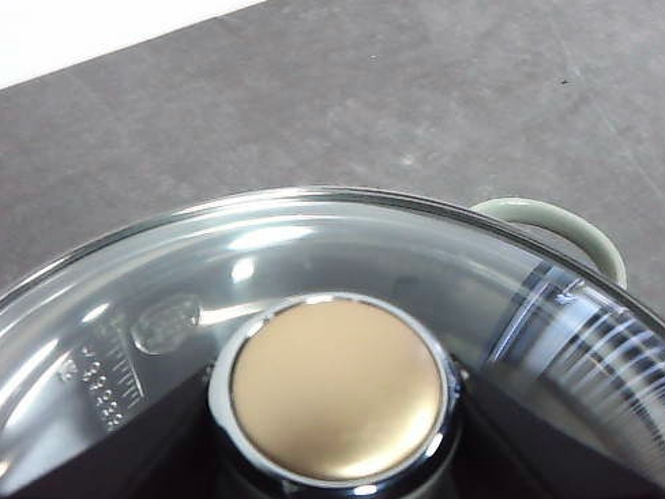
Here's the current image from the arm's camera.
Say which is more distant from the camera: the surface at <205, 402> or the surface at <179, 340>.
surface at <179, 340>
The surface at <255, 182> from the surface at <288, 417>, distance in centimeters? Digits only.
36.1
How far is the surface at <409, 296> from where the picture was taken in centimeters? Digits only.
19.8
